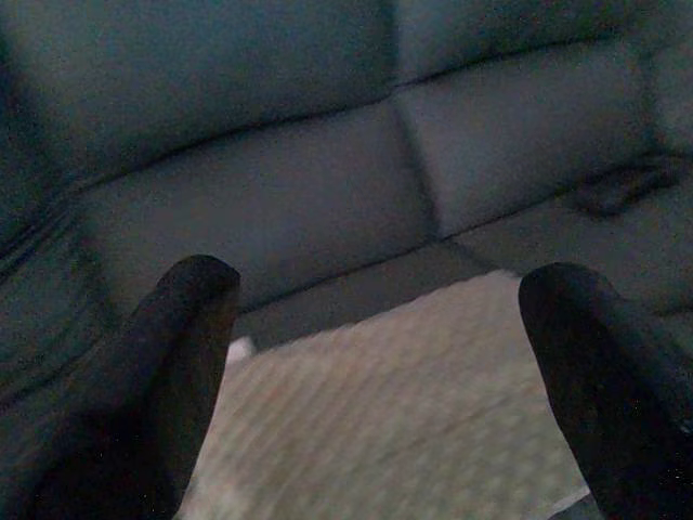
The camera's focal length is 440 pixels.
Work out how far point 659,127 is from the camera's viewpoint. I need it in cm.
Approx. 91.4 centimetres.
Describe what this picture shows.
Two dark gripper fingers reach in over a pale, textured piece of fabric lying in front of a dark grey couch, with a small dark item on the seat at the right.
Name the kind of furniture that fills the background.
A dark grey sofa
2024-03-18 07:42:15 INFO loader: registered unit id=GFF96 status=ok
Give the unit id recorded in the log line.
GFF96
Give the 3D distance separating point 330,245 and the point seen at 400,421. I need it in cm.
Approx. 35.7 centimetres.
